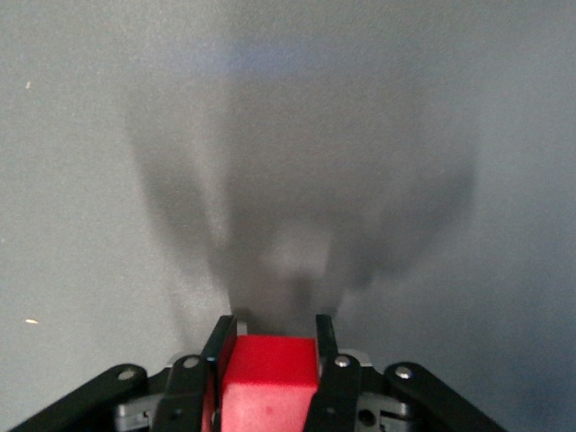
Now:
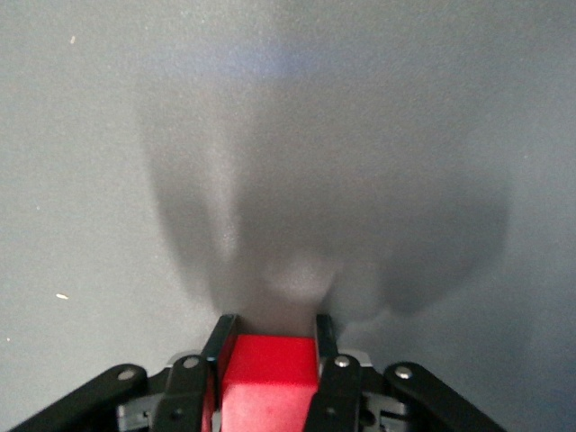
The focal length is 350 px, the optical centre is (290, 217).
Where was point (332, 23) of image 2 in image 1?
[266, 66]
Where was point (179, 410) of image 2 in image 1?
on the gripper
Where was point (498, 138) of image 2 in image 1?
[416, 157]
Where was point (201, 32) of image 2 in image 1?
[149, 76]
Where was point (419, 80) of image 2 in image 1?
[346, 112]
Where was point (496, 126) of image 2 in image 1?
[414, 148]
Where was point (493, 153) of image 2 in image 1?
[413, 170]
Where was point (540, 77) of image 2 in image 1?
[445, 106]
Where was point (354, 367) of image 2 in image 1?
on the gripper
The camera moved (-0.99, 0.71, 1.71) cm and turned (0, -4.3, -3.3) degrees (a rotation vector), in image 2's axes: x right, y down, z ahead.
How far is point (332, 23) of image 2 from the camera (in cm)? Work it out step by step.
Match in image 1: (266, 66)
Lens distortion: small
With the camera's turn undone = (266, 66) rotated by (0, 4.3, 3.3) degrees = (301, 66)
Disparity in y = 66 − 23 = 43 px
Pixels from centre = 66 − 217 = -151 px
Depth = (focal length × move down − pixels from centre × move ahead) / disparity = (350 × 0.71 − (-151) × 1.71) / 43 = (248.5 − (-258.21)) / 43 = 506.71 / 43 = 11.8 cm
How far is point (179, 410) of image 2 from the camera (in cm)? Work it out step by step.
Match in image 1: it moves with the camera, so can't triangulate
Depth ≈ 8.7 cm
